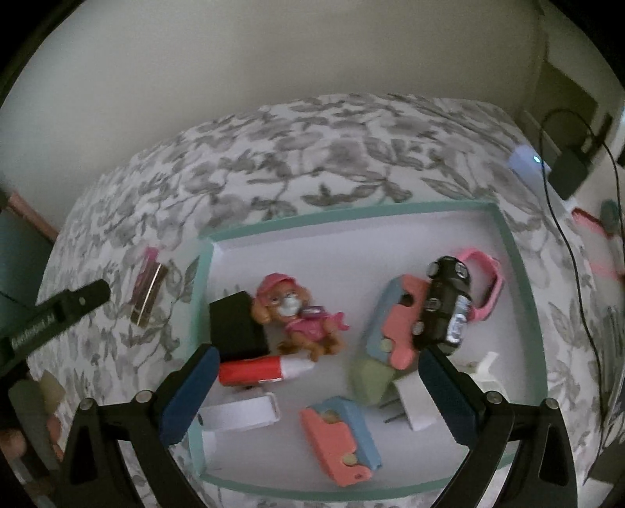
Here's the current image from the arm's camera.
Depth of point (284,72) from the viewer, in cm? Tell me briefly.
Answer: The distance between the lens and point (284,72) is 34.4cm.
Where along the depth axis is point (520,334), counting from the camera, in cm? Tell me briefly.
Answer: The depth of point (520,334) is 15.3cm.
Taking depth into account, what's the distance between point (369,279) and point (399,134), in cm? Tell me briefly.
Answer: The vector from point (369,279) to point (399,134) has a length of 22.3cm.
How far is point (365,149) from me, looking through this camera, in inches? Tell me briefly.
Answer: Seen from the camera, point (365,149) lies at a depth of 10.5in.
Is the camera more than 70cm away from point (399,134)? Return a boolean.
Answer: False
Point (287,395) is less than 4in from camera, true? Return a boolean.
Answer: False
